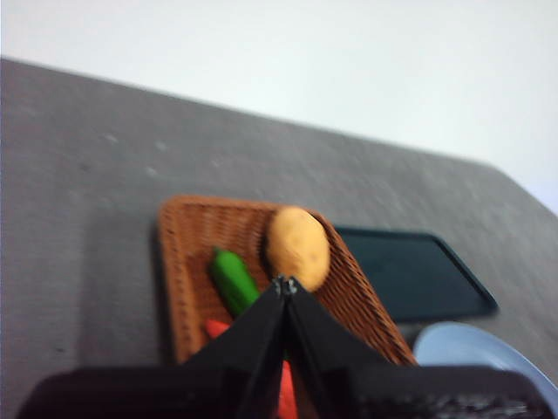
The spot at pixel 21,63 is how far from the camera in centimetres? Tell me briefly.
It's 62 centimeters away.
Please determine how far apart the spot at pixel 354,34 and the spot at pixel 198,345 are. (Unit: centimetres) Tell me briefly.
Approximately 68 centimeters.
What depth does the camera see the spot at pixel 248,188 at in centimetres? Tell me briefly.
Its depth is about 58 centimeters.
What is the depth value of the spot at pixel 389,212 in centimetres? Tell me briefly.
The depth is 68 centimeters.
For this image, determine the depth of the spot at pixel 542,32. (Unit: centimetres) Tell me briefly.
89 centimeters.
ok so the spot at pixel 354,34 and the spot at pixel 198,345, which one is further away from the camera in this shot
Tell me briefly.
The spot at pixel 354,34.
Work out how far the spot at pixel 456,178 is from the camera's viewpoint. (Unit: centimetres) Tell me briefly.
It's roughly 94 centimeters from the lens.
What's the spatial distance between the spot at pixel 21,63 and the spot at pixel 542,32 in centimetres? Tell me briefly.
It's about 104 centimeters.
